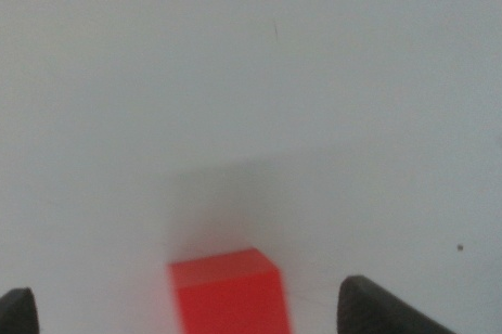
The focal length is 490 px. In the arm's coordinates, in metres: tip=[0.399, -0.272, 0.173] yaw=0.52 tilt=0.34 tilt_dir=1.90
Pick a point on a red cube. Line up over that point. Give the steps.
Red cube: pixel (234, 316)
Spot straight below the gripper: (172, 240)
Offset right in the picture ≈ 0.023 m
Offset up in the picture ≈ -0.025 m
Picture right, in the arm's axes = (cos(yaw), sin(yaw)) = (cos(0.52), sin(0.52)) = (0.868, 0.497)
Picture up, in the arm's axes = (-sin(yaw), cos(yaw)) = (-0.497, 0.868)
Move = offset right × picture right + offset up × picture up = 0.023 × (0.868, 0.497) + (-0.025) × (-0.497, 0.868) = (0.032, -0.010) m
Goal = tip + move = (0.399, -0.272) + (0.032, -0.010) = (0.431, -0.282) m
Distance to move = √(0.032² + (-0.010)²) = 0.034 m
Already lined up (within 0.02 m)? 0.034 ≥ 0.02, so no
